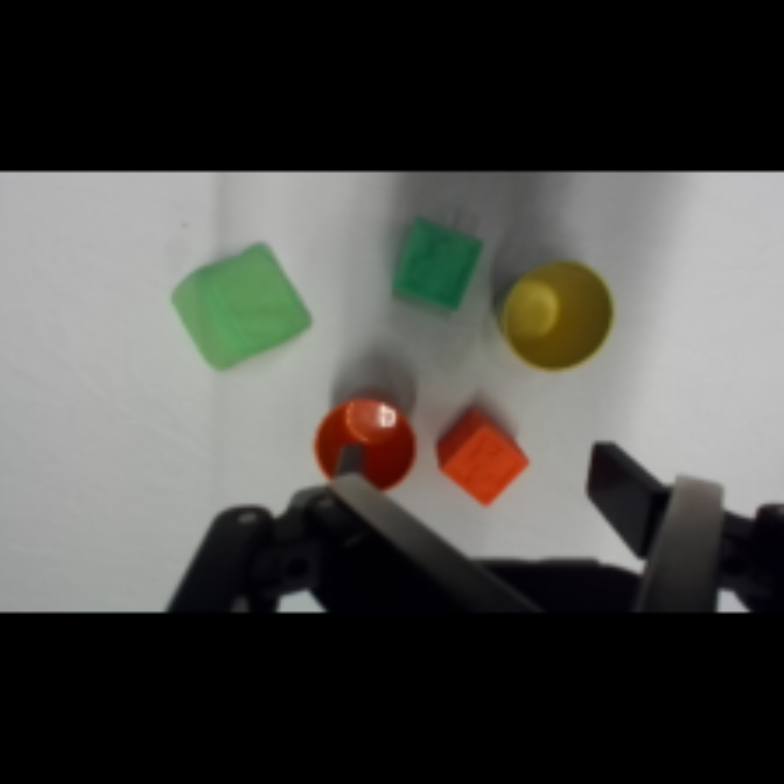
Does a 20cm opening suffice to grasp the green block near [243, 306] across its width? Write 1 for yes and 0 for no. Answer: 1
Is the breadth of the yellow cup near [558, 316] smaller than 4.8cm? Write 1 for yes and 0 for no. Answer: 0
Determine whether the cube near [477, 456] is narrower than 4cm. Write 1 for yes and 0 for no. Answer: 0
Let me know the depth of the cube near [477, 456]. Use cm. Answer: 36.3cm
